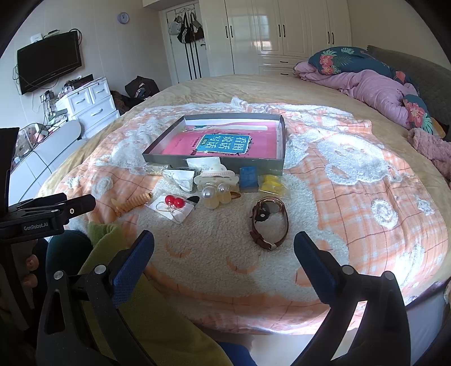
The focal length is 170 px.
Hauling the brown watch located at (269,222) over to the beige spiral hair clip located at (132,203), which side of the brown watch located at (269,222) is the leading side, right or left?
=> left
If the card located at (174,202) and the brown watch located at (269,222) got mixed up and traded places, where would the brown watch located at (269,222) sit relative to the card located at (174,202) afterward, right or left?
=> left
